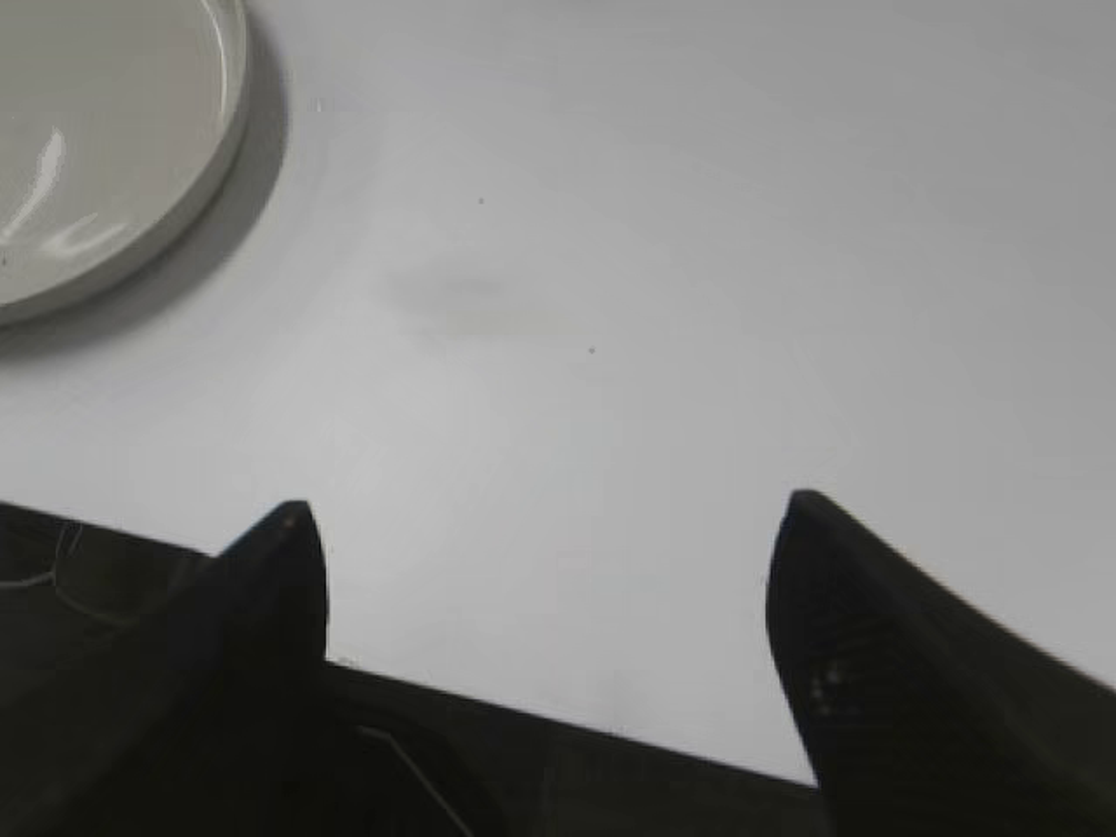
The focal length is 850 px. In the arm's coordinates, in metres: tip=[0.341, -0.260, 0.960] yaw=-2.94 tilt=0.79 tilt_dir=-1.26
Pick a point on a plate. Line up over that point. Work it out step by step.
Plate: at (105, 156)
Spot straight below the gripper: (598, 648)
Error right in the picture ≈ -0.189 m
Error up in the picture ≈ 0.188 m
Picture right, in the arm's axes = (cos(yaw), sin(yaw)) = (cos(-2.94), sin(-2.94)) = (-0.980, -0.200)
Picture up, in the arm's axes = (-sin(yaw), cos(yaw)) = (0.200, -0.980)
Move = error right × picture right + error up × picture up = -0.189 × (-0.980, -0.200) + 0.188 × (0.200, -0.980) = (0.223, -0.146) m
New position = tip + move = (0.341, -0.260) + (0.223, -0.146) = (0.564, -0.406) m
Distance to move = √(0.223² + (-0.146)²) = 0.267 m
Lined up before moving (within 0.02 m)? 0.267 ≥ 0.02, so no
